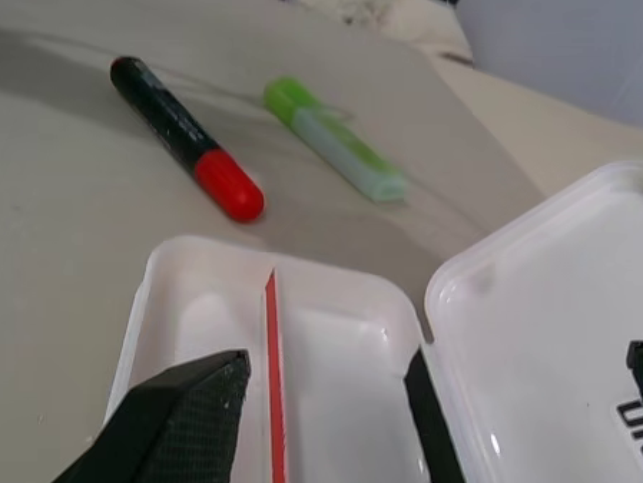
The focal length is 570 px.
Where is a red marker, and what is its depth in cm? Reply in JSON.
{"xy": [182, 138], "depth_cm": 25.3}
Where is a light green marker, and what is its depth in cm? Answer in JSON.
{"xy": [332, 138], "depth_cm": 31.2}
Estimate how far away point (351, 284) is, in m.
0.21
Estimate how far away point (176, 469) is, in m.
0.07
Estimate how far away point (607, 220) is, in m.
0.18
